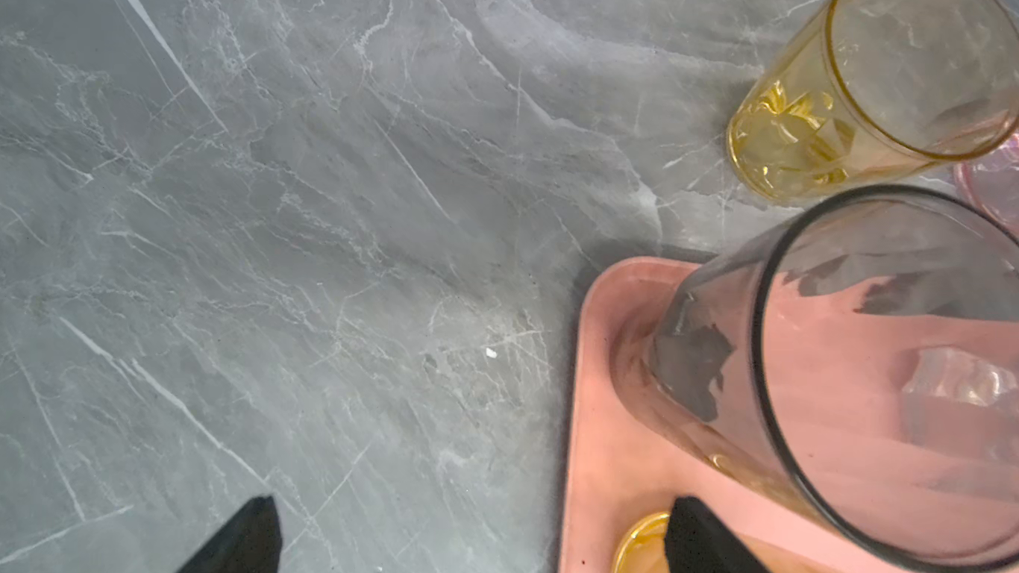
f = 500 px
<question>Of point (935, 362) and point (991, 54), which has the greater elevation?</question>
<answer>Point (935, 362)</answer>
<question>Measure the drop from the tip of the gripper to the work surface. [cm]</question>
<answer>15.3 cm</answer>
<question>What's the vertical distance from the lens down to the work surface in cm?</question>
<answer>25.6 cm</answer>
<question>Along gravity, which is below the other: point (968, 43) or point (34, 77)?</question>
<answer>Point (34, 77)</answer>
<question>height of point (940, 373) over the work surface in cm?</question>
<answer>11.5 cm</answer>
